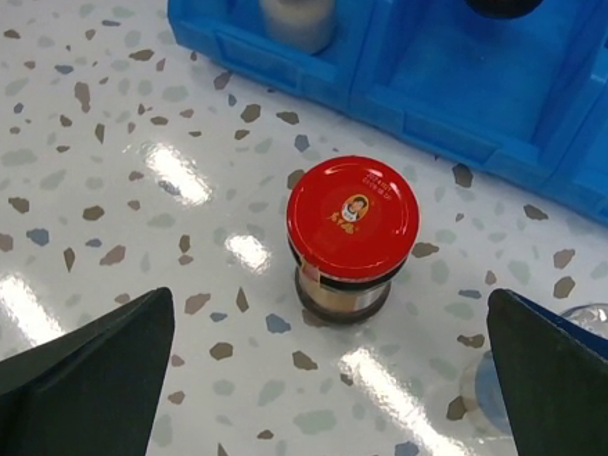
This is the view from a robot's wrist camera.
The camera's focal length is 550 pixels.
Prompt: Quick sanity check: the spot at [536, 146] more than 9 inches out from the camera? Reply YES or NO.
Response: YES

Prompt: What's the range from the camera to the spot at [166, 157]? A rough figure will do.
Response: 44 centimetres

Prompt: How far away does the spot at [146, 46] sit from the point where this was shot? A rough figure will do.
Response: 48 centimetres

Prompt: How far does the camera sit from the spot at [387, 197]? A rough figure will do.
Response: 27 centimetres

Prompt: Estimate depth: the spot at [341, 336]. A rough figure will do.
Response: 38 centimetres

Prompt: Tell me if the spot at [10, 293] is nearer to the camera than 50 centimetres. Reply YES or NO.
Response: YES

